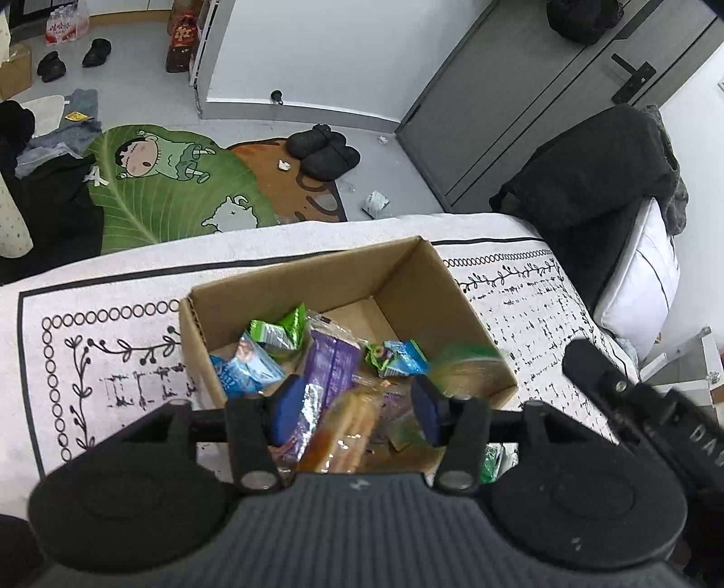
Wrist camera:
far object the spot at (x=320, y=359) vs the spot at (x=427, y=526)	The spot at (x=320, y=359).
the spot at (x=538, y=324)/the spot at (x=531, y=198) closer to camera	The spot at (x=538, y=324).
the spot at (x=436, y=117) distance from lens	130.1 cm.
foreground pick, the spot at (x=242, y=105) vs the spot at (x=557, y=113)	The spot at (x=557, y=113).
